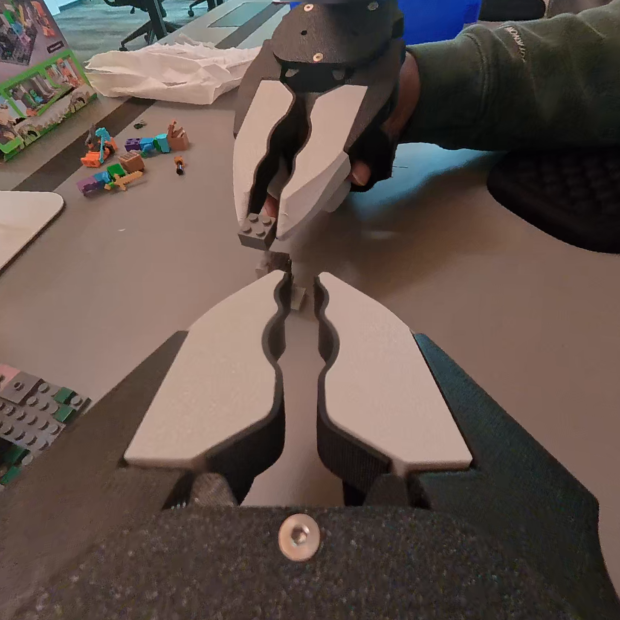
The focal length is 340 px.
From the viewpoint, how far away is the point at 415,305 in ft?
0.713

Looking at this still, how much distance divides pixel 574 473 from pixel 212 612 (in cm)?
17.3

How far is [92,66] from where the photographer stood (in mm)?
501

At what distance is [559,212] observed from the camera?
0.787ft

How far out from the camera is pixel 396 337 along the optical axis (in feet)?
0.309

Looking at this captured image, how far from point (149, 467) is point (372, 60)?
21.4 cm

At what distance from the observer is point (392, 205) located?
11.07 inches

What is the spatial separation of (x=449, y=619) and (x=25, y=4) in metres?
0.623

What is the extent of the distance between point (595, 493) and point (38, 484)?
0.645ft

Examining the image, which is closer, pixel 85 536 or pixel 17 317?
pixel 85 536

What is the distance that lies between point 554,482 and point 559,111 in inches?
11.72

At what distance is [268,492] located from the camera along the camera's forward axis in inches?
6.21

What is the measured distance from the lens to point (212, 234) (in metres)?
0.274

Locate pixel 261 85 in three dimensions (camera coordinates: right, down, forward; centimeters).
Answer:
(-2.9, -13.5, 20.0)

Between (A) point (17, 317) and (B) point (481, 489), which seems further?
(A) point (17, 317)

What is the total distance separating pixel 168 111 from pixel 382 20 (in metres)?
0.349

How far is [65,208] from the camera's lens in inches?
12.26

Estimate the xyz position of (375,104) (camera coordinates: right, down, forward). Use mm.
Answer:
(34, -108, 176)

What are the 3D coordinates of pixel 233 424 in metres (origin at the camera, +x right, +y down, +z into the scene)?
(-0.015, 0.023, 0.070)

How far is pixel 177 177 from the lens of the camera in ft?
1.088
